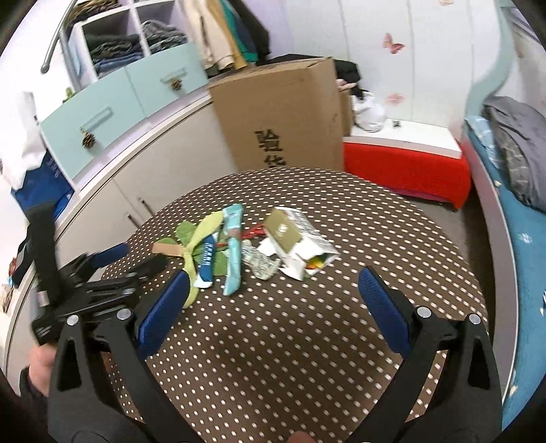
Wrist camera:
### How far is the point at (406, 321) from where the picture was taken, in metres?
Depth: 0.062m.

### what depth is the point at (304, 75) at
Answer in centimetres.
Looks like 54.6cm.

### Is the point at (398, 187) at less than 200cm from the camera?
yes

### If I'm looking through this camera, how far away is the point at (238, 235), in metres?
0.252m, roughly.

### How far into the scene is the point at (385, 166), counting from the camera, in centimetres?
Roughly 100.1cm from the viewpoint.

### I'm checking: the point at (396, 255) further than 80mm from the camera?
yes

